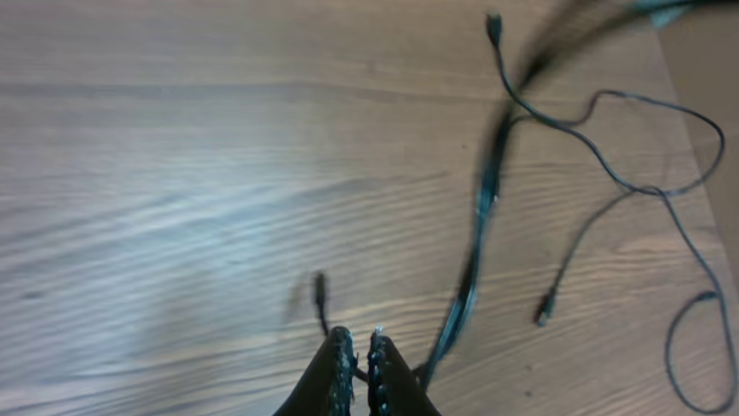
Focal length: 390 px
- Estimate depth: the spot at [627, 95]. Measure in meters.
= 0.599
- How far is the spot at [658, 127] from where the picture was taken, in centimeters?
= 61.6
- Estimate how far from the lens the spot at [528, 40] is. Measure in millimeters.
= 531
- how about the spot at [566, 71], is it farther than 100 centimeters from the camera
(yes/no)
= No
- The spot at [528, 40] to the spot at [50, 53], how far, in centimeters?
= 52.8
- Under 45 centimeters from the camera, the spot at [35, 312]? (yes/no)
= Yes
